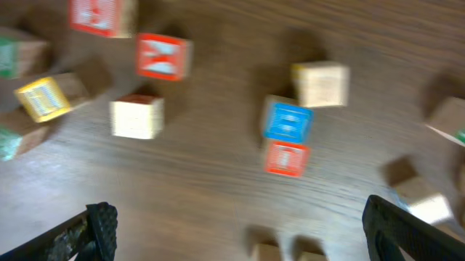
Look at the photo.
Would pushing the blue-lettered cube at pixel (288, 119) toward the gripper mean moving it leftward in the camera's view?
yes
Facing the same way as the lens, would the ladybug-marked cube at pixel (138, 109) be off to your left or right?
left
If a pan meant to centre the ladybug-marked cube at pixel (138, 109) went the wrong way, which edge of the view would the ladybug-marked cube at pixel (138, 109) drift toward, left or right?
left
